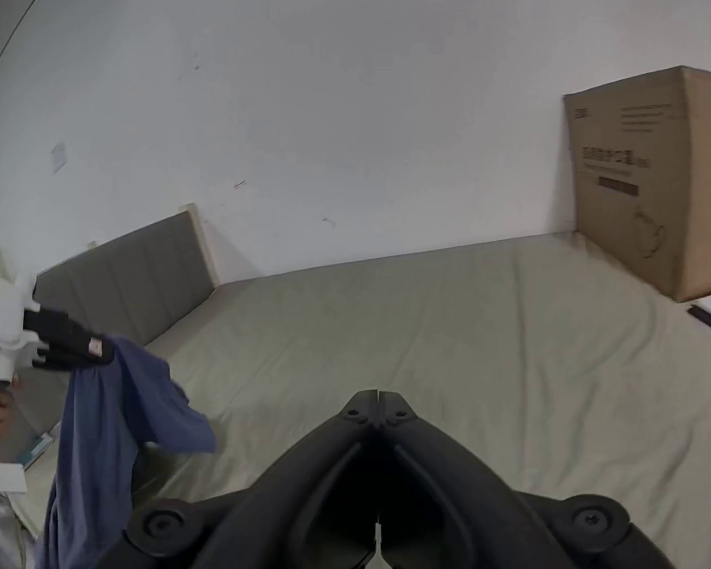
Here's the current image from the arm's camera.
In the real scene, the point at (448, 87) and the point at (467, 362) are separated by 886 mm, point to point.
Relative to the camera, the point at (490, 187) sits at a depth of 989 mm.
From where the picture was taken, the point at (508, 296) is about 672 mm away.
